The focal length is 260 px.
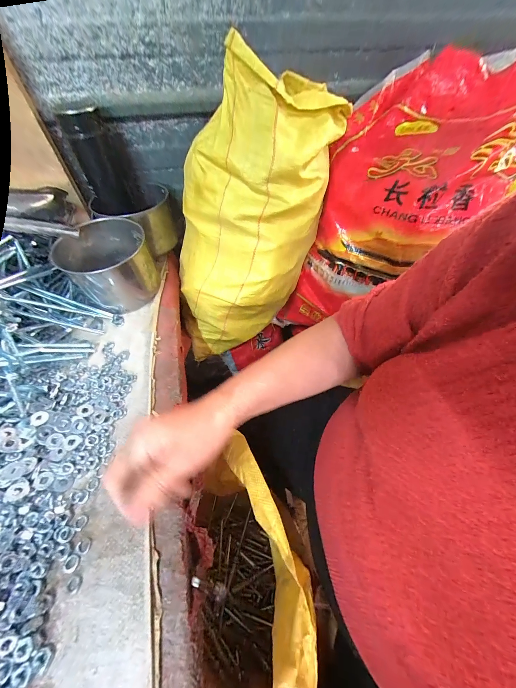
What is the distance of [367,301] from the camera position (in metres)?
0.31

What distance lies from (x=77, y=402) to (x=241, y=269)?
0.31m

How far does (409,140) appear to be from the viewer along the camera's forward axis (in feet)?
1.46

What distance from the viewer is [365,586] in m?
0.22

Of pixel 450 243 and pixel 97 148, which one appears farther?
pixel 97 148

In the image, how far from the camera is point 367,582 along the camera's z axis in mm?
222

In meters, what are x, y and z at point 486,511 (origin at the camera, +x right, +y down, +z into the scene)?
(0.129, 0.095, 0.150)

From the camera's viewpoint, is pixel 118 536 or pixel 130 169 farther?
pixel 130 169

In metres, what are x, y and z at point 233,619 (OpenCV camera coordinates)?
(-0.044, 0.497, 0.476)

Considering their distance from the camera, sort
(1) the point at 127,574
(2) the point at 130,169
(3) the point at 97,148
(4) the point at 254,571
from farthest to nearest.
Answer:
(4) the point at 254,571 > (2) the point at 130,169 > (3) the point at 97,148 > (1) the point at 127,574

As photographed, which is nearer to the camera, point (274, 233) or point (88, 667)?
point (88, 667)

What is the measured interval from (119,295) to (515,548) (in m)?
0.49

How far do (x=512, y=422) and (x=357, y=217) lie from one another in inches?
14.62

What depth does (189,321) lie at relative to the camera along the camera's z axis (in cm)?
53.2

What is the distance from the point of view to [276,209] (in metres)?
0.39

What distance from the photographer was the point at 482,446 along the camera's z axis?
0.16m

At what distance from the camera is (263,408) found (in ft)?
1.00

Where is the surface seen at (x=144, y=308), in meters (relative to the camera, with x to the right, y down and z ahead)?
(-0.191, -0.059, 0.444)

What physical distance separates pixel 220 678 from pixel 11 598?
16.26 inches

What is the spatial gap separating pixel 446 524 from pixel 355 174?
497mm

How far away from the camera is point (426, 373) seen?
0.658ft

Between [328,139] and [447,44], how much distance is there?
350 millimetres

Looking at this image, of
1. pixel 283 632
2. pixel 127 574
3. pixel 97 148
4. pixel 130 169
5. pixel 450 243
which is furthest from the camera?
pixel 130 169
